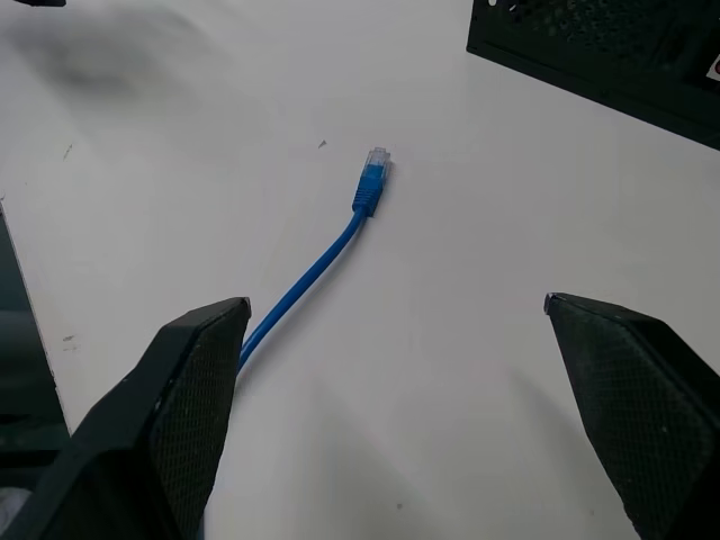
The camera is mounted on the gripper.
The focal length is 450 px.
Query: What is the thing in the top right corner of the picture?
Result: A black perforated casing
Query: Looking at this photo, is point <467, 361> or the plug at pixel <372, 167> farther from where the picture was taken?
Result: The plug at pixel <372, 167>
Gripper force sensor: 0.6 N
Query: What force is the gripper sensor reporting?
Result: 0.6 N
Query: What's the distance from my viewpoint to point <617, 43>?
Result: 233 mm
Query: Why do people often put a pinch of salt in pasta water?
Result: To season the pasta
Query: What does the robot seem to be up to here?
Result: It seems to be getting ready to pick up or plug in a network cable.
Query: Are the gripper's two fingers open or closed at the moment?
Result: The gripper's fingers are wide open.
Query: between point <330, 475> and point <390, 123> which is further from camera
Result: Point <390, 123>
